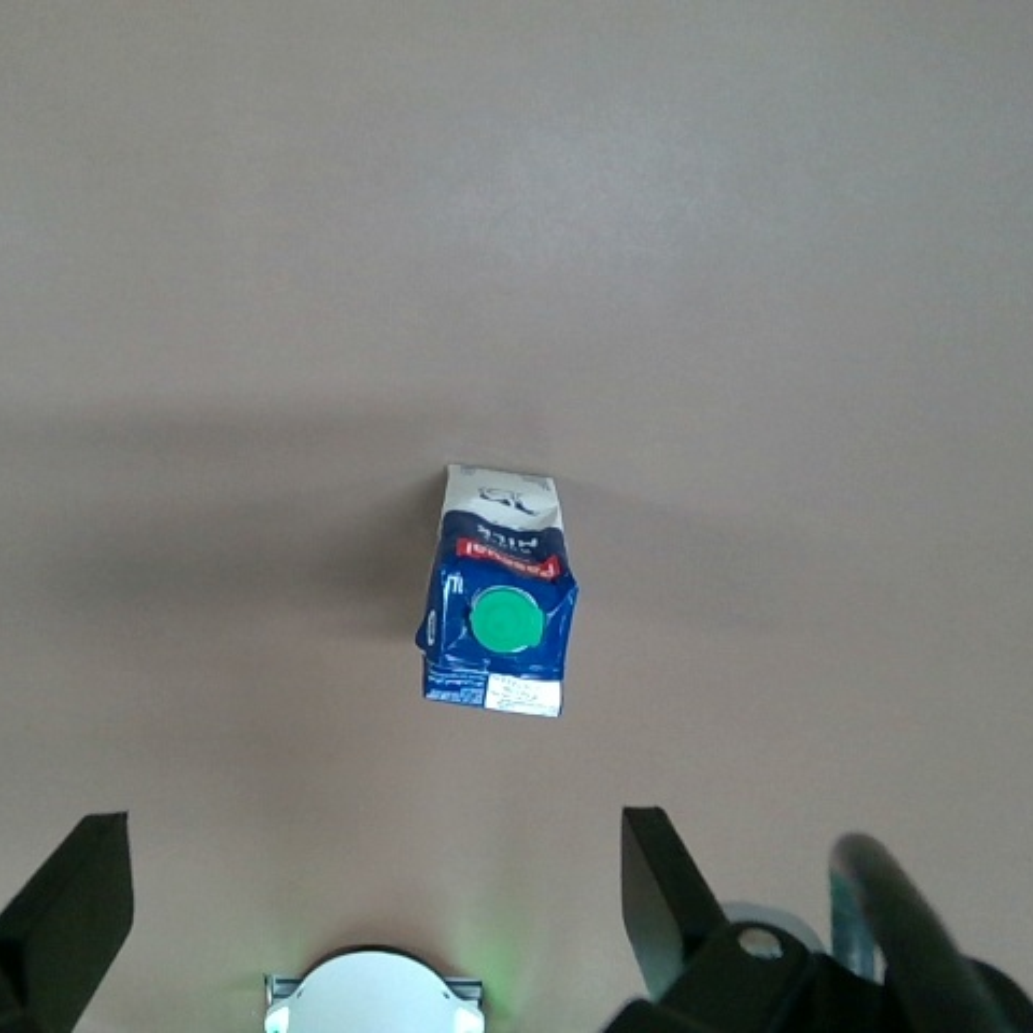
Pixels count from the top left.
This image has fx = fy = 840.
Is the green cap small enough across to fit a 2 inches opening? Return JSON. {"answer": true}
